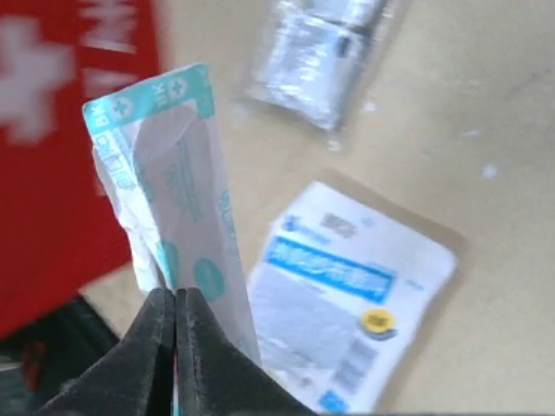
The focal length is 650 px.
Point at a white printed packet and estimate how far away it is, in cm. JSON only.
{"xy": [349, 279], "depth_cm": 34.0}
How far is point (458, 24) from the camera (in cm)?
32.3
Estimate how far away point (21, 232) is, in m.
0.205
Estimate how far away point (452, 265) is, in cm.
31.0
